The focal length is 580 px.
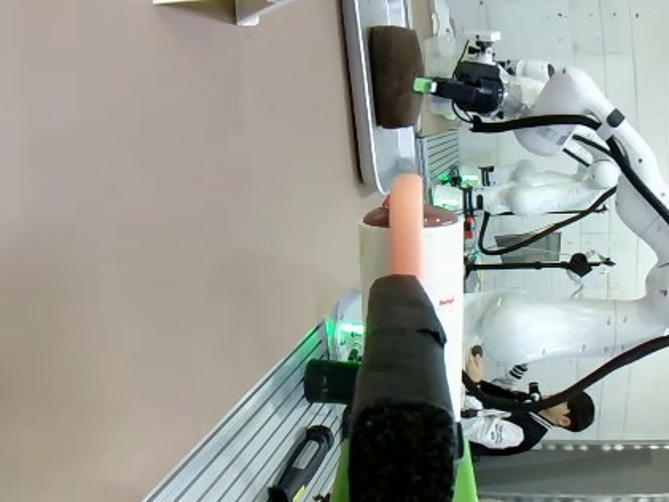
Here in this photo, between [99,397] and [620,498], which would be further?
[620,498]

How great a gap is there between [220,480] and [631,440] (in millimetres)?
4168

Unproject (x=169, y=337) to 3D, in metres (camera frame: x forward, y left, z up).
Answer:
(0.410, 0.121, -0.062)

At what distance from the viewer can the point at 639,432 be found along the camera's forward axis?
12.611 ft

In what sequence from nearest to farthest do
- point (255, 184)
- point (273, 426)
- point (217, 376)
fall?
1. point (217, 376)
2. point (255, 184)
3. point (273, 426)

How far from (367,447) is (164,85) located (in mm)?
371

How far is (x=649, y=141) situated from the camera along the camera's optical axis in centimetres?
338.7

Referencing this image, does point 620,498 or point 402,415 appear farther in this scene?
point 620,498

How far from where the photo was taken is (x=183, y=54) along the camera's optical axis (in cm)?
42.5

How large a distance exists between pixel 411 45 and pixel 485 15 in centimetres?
309.6

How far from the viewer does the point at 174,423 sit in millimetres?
410

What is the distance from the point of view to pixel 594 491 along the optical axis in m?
3.55

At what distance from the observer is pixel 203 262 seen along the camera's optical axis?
1.494 ft

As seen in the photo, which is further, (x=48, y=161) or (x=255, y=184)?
(x=255, y=184)

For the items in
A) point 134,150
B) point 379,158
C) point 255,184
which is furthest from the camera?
point 379,158

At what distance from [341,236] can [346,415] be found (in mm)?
470

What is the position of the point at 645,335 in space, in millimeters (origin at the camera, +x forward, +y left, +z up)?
(910, -549, -144)

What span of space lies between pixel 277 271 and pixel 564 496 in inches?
149.93

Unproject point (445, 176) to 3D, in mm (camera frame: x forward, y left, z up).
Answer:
(2542, -493, 338)

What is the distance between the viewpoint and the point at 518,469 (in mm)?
4011

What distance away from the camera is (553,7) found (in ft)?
11.20

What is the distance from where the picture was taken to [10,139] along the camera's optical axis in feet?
0.90

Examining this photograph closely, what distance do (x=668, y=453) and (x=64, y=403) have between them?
15.228 feet
